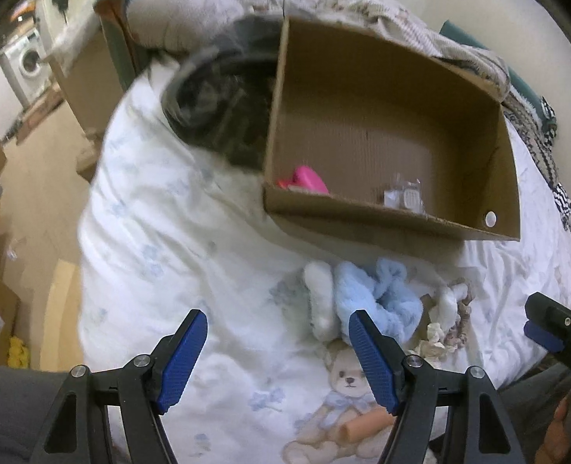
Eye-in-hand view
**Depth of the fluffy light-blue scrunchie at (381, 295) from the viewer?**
7.4 in.

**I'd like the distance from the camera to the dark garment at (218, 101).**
9.1 in.

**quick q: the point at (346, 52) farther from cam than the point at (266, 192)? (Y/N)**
Y.

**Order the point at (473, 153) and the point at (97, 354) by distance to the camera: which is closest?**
The point at (97, 354).

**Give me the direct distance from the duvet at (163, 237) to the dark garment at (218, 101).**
6.3 in.

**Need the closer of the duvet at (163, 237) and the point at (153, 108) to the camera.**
The duvet at (163, 237).

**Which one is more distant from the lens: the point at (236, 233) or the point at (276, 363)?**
The point at (236, 233).

